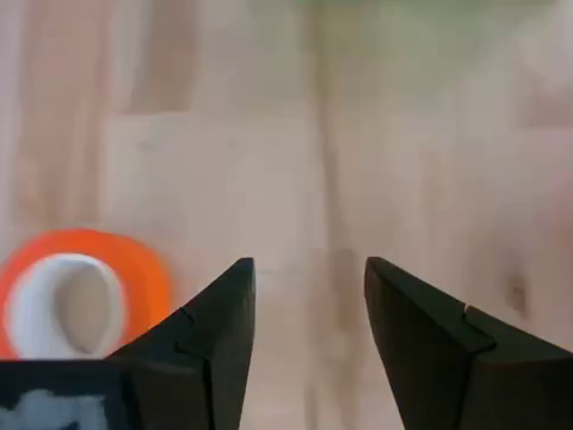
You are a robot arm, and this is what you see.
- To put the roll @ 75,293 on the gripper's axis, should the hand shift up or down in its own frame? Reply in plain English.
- For pointing at the roll @ 75,293, the required vertical shift in the end effector's frame is down.
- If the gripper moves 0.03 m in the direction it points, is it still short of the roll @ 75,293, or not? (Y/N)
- Y.
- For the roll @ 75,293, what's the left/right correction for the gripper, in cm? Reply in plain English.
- To be in line with the roll @ 75,293, the fingertips should slide 9.8 cm left.
